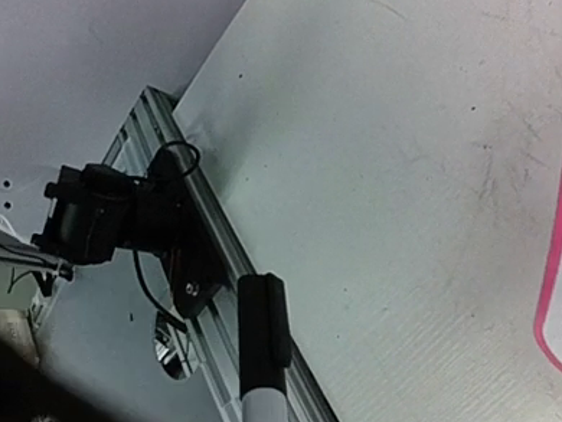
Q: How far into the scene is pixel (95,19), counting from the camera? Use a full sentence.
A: The image puts pixel (95,19) at a depth of 51.0 cm.
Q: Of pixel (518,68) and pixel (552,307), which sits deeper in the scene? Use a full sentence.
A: Checking pixel (518,68) against pixel (552,307), the farther from the camera turns out to be pixel (518,68).
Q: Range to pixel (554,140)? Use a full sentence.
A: In camera coordinates, pixel (554,140) has a depth of 26.8 cm.
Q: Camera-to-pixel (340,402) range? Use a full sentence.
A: Pixel (340,402) sits 34.7 cm from the camera.
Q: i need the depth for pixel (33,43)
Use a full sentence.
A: The scene depth at pixel (33,43) is 49.7 cm.
